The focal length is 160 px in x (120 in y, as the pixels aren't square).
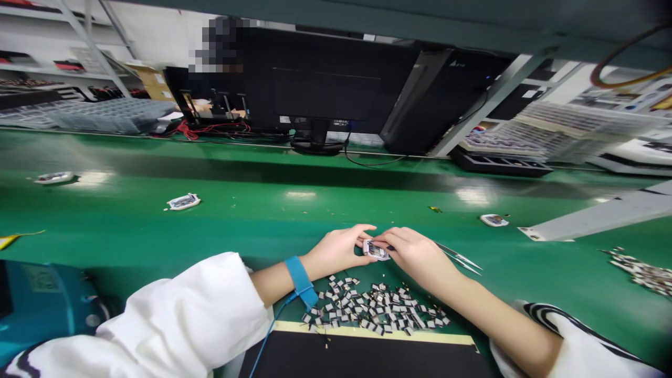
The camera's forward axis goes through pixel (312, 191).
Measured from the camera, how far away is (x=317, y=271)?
209 millimetres

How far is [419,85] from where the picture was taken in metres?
0.477

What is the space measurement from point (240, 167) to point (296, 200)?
0.429 m

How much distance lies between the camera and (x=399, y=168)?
0.557 metres

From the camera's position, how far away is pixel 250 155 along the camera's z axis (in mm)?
627

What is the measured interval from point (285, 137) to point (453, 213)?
606mm

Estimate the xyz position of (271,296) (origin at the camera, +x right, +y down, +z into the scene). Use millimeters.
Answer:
(-47, 161, 188)

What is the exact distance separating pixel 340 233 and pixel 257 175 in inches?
22.73

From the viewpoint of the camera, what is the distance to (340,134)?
2.117ft

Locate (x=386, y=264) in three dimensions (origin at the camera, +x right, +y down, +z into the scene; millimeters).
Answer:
(119, 153, 261)

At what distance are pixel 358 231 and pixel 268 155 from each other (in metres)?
0.524

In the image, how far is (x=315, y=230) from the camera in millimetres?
296

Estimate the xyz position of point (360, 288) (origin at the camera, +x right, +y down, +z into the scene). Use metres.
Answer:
(0.069, 0.182, 0.230)

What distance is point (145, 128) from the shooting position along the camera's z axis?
1.756ft

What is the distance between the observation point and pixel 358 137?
2.168ft

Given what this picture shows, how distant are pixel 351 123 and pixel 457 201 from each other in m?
0.454

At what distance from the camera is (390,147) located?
0.618 meters

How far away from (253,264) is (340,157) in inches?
20.28
